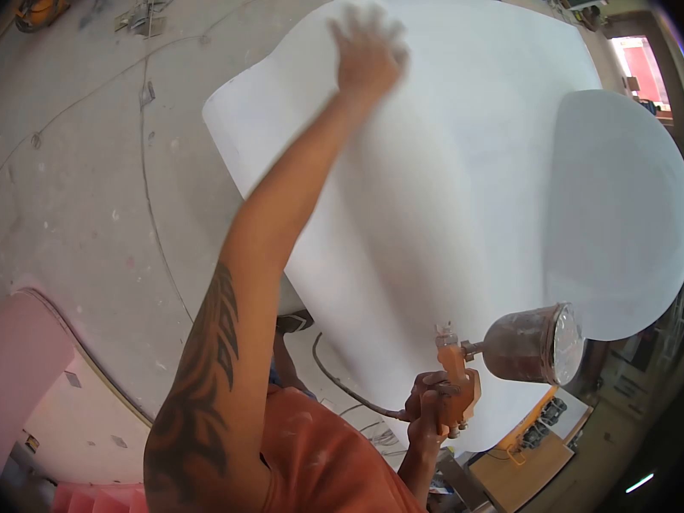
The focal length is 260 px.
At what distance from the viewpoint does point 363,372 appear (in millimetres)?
667

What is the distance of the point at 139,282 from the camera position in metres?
0.967

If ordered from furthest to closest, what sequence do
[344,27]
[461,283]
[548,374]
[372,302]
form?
[372,302] > [461,283] > [344,27] > [548,374]

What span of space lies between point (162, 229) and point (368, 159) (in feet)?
3.346

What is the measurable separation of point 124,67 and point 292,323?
1.565m

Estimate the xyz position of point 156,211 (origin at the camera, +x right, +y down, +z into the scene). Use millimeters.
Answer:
(-815, -193, 935)

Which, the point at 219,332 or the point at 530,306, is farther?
the point at 530,306

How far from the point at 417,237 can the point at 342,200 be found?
14.8 cm

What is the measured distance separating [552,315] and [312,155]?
11.81 inches

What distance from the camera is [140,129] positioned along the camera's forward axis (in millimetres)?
813

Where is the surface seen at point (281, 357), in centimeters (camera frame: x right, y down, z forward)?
(-22.4, 38.4, 92.3)

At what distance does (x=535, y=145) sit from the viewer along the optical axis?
1.464 ft

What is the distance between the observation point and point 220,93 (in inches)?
16.73

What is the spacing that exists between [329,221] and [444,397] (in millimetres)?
366

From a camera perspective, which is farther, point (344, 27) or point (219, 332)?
point (344, 27)

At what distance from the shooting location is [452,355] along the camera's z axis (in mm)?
253

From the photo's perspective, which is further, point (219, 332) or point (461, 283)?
point (461, 283)

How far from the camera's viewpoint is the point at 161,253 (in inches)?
38.57

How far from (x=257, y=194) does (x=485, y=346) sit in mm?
287

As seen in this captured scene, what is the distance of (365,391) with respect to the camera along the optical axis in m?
0.715

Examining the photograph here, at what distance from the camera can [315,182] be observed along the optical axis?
30.3 cm

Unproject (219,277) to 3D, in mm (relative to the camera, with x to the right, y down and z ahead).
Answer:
(-113, 20, 224)

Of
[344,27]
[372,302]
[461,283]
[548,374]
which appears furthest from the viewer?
[372,302]
